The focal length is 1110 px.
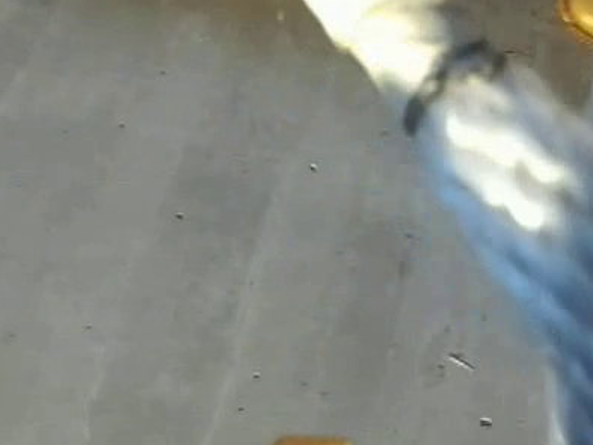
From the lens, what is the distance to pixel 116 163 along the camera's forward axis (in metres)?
0.646

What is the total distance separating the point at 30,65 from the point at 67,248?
133 mm

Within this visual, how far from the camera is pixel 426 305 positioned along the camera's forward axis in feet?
1.982

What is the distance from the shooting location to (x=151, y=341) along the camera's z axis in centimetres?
57.6

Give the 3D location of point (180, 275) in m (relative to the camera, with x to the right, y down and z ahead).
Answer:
(-0.060, 0.029, 0.603)

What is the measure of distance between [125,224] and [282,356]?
116mm

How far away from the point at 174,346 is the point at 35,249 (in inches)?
3.59

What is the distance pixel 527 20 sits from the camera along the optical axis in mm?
763

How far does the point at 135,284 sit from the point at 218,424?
9.3 cm

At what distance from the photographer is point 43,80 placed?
2.227 feet

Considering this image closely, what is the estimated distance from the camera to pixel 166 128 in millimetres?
666

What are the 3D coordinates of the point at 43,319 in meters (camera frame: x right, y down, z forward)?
(-0.125, 0.050, 0.579)

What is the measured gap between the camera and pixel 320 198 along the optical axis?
0.644m

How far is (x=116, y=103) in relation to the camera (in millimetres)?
674

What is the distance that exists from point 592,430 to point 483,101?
4.1cm

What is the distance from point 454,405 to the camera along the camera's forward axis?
56.6 centimetres

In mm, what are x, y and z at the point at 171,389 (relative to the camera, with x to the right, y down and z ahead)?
(-61, 83, 559)

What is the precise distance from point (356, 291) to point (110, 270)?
12.8 cm
